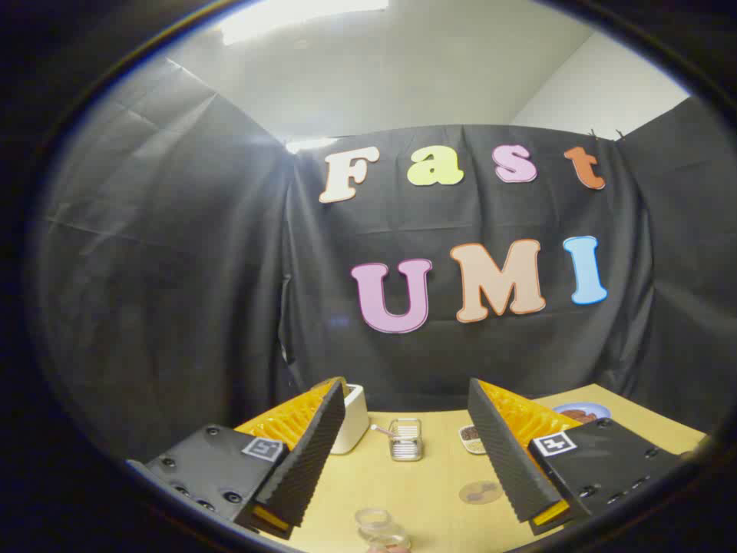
The distance from the camera to the surface at (x=420, y=342) comes out to 804 millimetres.
Seen from the camera, the surface at (x=373, y=463) lies at a depth of 403 millimetres.
Seen from the camera, the surface at (x=257, y=238) lies at a depth of 883 millimetres.
The range from the camera to the surface at (x=416, y=415) is 615 millimetres.
A string stretched from the surface at (x=373, y=463) to the surface at (x=257, y=238) would measure 892 millimetres.
The vector from the surface at (x=416, y=415) to the surface at (x=582, y=282) has a length of 808 millimetres.
As for the surface at (x=582, y=282) and the surface at (x=318, y=162), the farther away is the surface at (x=318, y=162).
